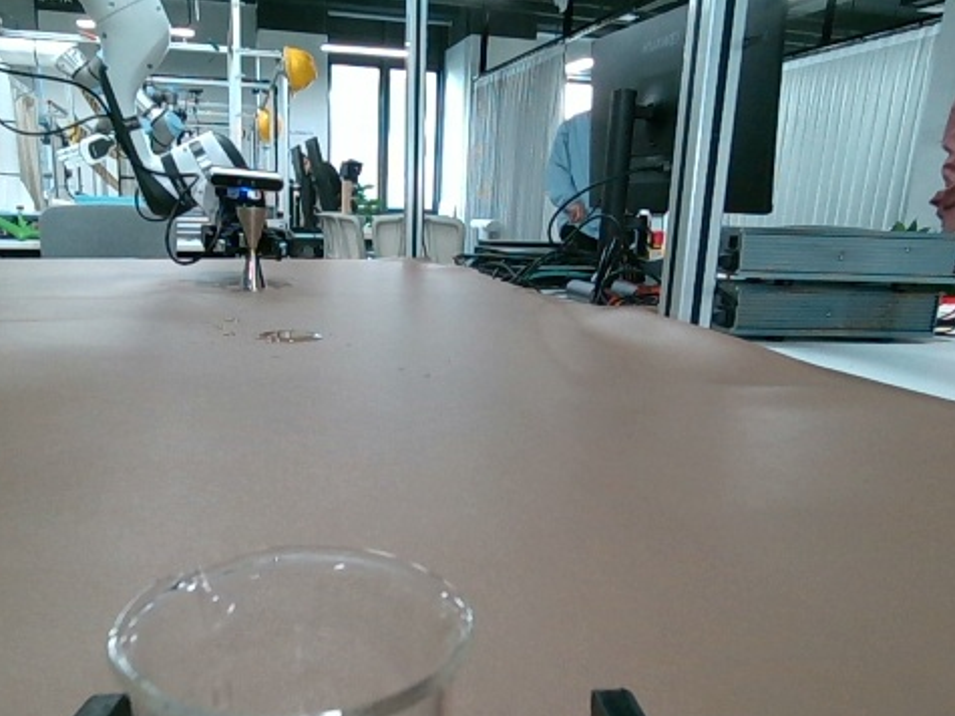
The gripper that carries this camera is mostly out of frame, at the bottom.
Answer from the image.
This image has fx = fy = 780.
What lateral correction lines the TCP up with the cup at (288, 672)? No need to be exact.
left by 2 centimeters
